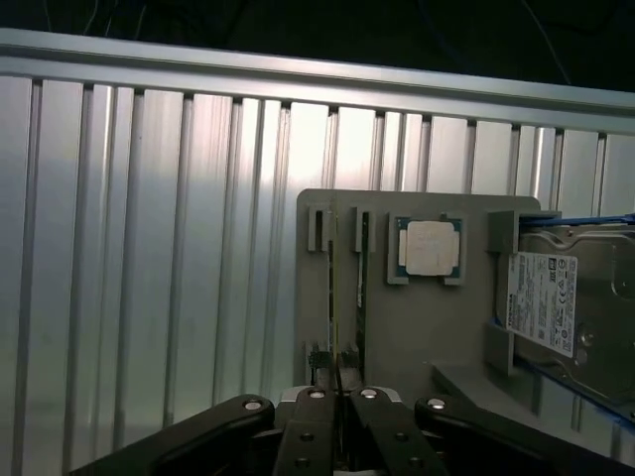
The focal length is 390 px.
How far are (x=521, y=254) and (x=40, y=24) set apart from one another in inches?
55.66

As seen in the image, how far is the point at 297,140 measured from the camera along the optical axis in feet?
1.067

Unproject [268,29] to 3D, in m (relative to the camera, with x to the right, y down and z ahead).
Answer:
(-0.136, -0.609, 1.103)

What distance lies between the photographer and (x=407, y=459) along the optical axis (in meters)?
0.075

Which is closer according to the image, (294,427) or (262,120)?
(294,427)

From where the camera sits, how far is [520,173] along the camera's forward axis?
337 mm

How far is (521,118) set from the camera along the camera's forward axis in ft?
1.103

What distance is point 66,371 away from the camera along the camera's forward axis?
1.038 feet

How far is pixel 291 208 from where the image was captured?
0.324 meters

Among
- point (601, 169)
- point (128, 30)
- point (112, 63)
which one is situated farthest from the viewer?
point (128, 30)

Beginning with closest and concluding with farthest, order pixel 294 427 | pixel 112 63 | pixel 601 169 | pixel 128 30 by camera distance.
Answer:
pixel 294 427 → pixel 112 63 → pixel 601 169 → pixel 128 30

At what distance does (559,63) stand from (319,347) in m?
1.325

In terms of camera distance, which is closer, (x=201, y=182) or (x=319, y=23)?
(x=201, y=182)

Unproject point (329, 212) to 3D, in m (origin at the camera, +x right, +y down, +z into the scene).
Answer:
(0.011, -0.024, 0.316)

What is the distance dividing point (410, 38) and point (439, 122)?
97.7cm

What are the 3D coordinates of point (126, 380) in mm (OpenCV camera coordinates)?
(-156, 113, 319)

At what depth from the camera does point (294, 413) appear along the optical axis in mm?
98

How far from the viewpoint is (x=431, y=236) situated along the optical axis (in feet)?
1.020

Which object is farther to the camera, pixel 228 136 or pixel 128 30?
pixel 128 30

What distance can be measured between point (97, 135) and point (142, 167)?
4.4 centimetres

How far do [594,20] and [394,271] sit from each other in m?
1.410

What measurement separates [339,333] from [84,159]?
25.3 centimetres

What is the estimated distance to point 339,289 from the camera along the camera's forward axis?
320 millimetres
